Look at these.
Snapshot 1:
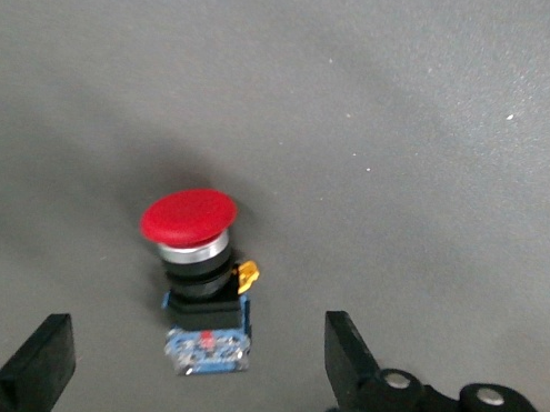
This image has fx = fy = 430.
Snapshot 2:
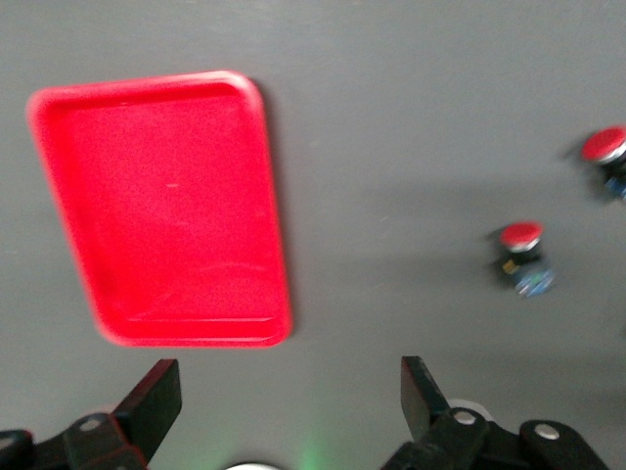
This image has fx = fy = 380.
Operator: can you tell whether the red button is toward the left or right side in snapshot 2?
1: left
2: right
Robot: 2: right
